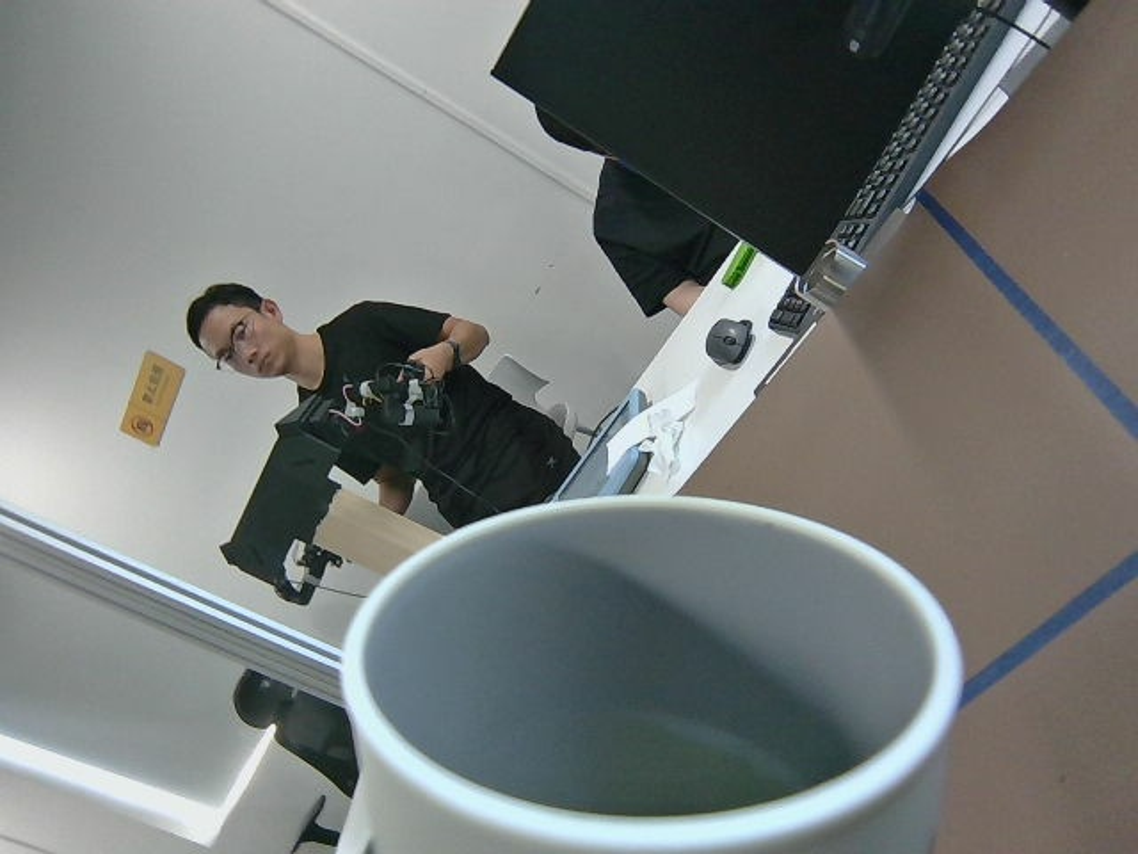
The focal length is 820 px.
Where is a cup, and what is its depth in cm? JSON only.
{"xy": [623, 675], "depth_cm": 15.8}
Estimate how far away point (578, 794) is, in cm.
15.8
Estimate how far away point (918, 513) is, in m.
0.481
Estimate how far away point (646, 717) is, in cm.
16.2
